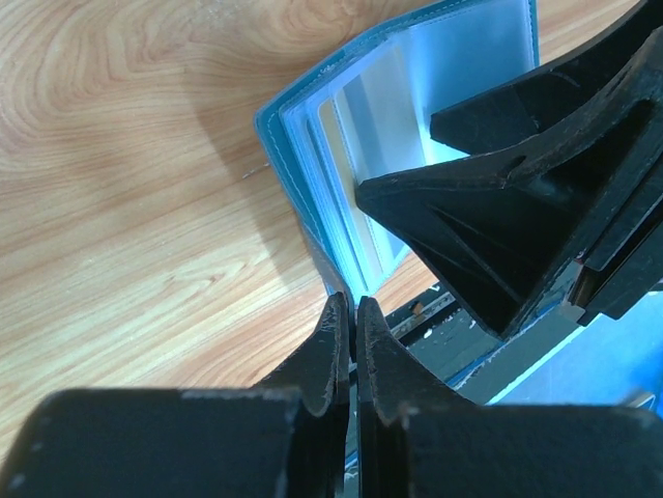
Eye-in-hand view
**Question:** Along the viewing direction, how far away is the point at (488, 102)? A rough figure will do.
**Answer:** 19 centimetres.

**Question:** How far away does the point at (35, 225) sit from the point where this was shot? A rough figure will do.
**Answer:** 16 centimetres.

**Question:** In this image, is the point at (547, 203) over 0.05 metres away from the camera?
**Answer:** Yes.

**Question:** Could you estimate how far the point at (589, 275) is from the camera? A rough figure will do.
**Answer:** 14 centimetres.

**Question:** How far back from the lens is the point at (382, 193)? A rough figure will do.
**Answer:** 17 centimetres.

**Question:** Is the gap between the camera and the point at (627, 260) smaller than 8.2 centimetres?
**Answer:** No.

